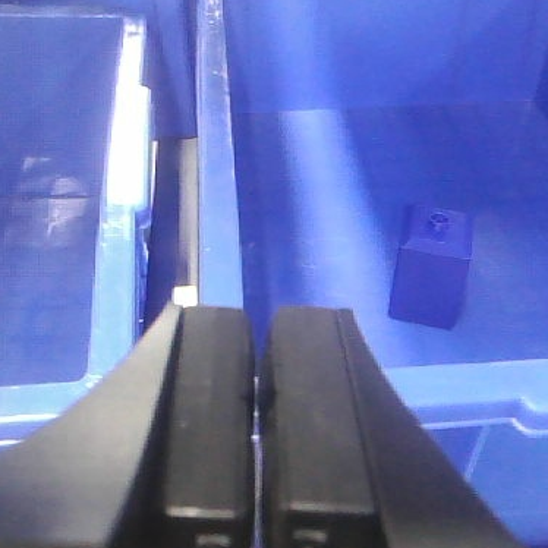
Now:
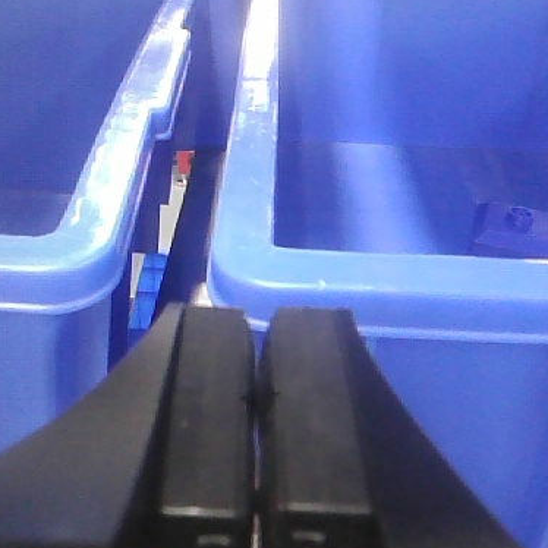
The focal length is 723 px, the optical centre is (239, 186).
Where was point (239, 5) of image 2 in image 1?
[185, 17]
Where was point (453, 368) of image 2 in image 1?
hidden
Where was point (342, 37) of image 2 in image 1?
[281, 20]
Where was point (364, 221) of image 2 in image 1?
[312, 199]
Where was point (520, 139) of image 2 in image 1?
[447, 95]
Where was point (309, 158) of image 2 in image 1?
[260, 132]
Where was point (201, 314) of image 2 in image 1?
on the gripper
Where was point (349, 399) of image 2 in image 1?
on the gripper
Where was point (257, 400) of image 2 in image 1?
on the gripper
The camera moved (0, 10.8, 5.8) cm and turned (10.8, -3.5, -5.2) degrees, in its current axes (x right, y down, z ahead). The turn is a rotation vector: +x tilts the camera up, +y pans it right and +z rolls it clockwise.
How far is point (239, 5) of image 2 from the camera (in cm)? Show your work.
In image 1: (185, 17)
Lens distortion: small
With the camera's turn undone = (185, 17) rotated by (-10.8, 3.5, 5.2) degrees = (239, 154)
Parallax in y = 154 - 5 = 149 px
Pixels from centre = 154 - 186 = -32 px
Depth = (focal length × move down - pixels from centre × move ahead) / parallax = (723 × 10.8 - (-32) × 5.8) / 149 = (7808.4 - (-185.6)) / 149 = 7994 / 149 = 53.7 cm
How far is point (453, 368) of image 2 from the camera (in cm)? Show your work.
In image 1: hidden, so can't triangulate
Depth ≈ 20.2 cm
